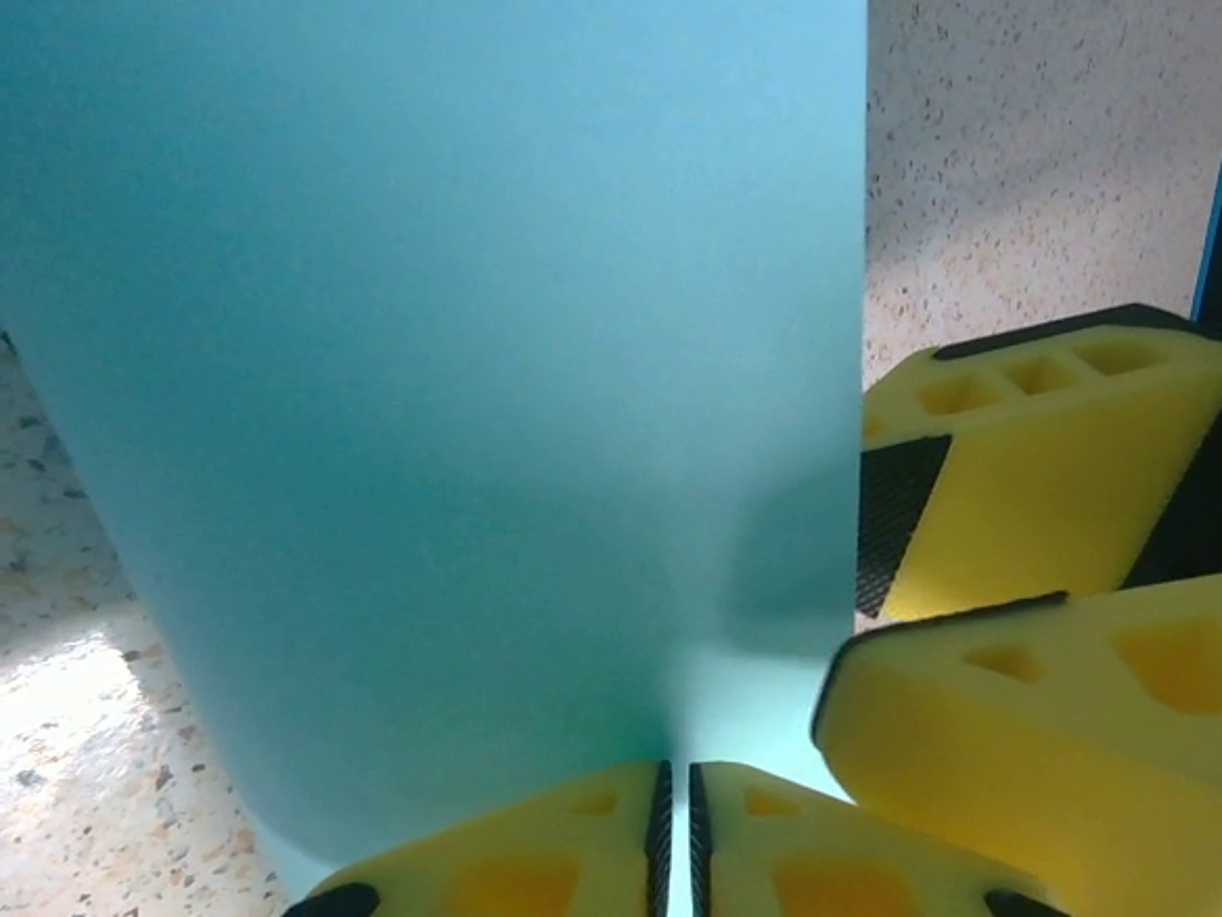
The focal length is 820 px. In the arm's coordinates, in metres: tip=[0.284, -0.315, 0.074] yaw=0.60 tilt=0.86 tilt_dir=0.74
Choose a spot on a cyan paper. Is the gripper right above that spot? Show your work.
Cyan paper: pixel (482, 379)
Going straight down, the gripper lands at: (391, 622)
Error right in the picture ≈ -0.009 m (as if seen from straight overhead; perspective puts the point's pixel right of the landing spot)
Error up in the picture ≈ 0.047 m
Picture right, in the arm's axes = (cos(yaw), sin(yaw)) = (cos(0.60), sin(0.60)) = (0.825, 0.565)
Picture up, in the arm's axes = (-sin(yaw), cos(yaw)) = (-0.565, 0.825)
Move = error right · picture right + error up · picture up = -0.009 · (0.825, 0.565) + 0.047 · (-0.565, 0.825) = (-0.034, 0.034) m
New position = tip + move = (0.284, -0.315) + (-0.034, 0.034) = (0.250, -0.281) m
Length of the move = √((-0.034)² + 0.034²) = 0.048 m
Lined up (within 0.02 m)? 0.048 ≥ 0.02, so no
